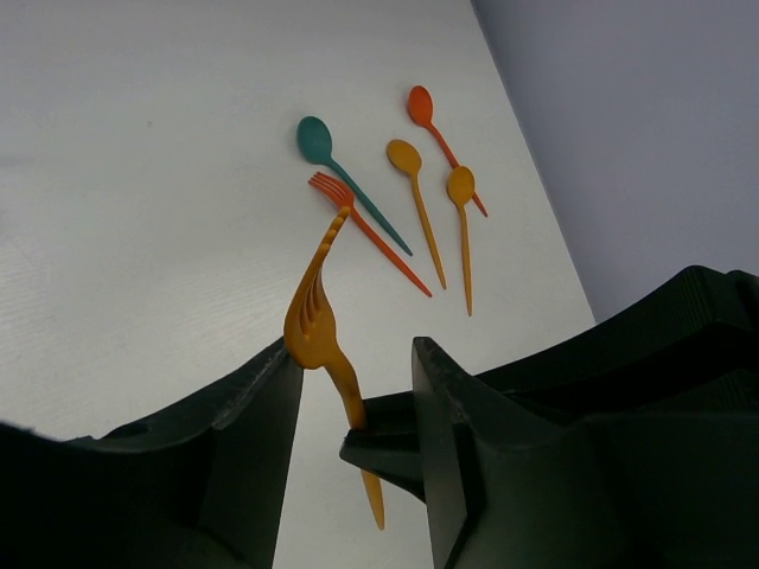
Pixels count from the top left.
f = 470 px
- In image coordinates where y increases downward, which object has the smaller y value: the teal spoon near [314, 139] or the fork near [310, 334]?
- the teal spoon
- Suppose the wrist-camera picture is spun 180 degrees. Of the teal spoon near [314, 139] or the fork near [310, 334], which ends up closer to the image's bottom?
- the teal spoon
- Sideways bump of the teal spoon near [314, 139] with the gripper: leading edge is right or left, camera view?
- left
